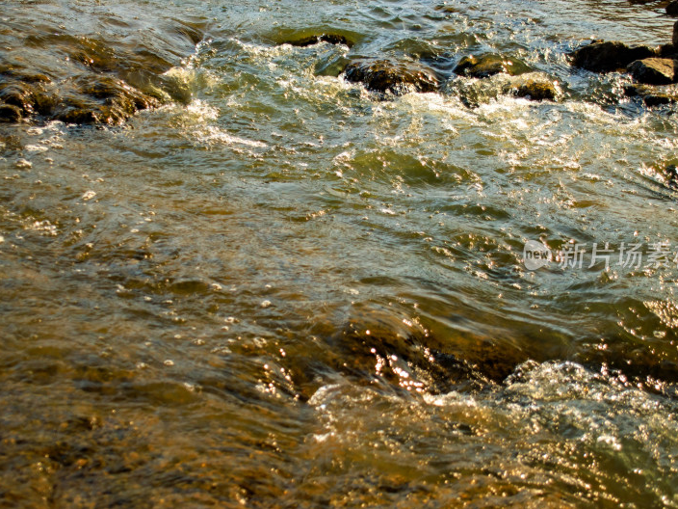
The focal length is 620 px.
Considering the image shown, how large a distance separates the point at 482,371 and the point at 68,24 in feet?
30.4

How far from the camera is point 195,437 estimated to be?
118 inches

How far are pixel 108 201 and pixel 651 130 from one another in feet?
23.1

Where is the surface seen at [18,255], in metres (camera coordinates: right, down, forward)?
(-2.32, 0.01, 4.54)

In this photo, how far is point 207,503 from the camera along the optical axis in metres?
2.61

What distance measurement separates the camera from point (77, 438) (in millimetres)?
2902

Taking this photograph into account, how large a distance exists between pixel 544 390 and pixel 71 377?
2751mm

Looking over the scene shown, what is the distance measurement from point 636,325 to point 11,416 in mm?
4051

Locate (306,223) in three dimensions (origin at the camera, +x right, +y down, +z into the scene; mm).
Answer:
(-298, -290, 5761)

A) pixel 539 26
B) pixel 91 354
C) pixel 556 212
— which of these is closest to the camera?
pixel 91 354

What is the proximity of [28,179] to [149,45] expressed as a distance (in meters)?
5.14

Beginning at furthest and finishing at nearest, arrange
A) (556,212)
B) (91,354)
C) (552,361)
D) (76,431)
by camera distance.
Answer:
(556,212), (552,361), (91,354), (76,431)

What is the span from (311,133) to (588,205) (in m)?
3.50

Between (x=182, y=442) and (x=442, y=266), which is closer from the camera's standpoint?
(x=182, y=442)

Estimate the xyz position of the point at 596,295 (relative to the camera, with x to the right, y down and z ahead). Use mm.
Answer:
(2050, 326, 4893)

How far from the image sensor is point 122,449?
9.40 feet

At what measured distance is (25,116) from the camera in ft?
24.3

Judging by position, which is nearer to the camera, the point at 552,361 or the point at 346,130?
the point at 552,361

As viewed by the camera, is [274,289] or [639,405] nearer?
[639,405]

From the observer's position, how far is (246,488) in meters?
2.74

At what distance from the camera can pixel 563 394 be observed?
12.4 ft

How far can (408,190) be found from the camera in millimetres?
6701

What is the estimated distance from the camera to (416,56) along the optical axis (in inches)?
436
